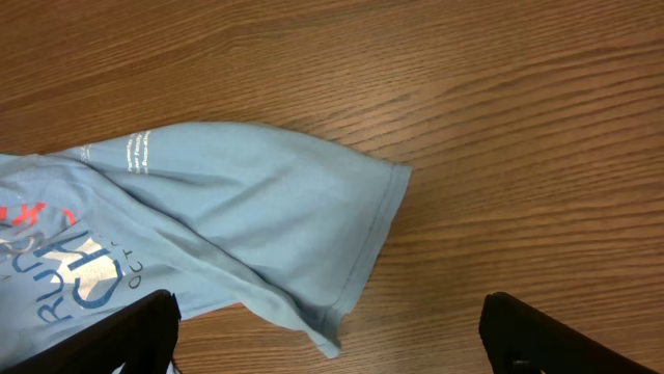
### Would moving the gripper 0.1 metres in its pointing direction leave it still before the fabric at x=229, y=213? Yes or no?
Yes.

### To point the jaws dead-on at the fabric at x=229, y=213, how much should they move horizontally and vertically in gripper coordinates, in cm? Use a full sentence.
To line the gripper up with the fabric at x=229, y=213 in its own frame, it should move 9.8 centimetres left and 8.9 centimetres down.

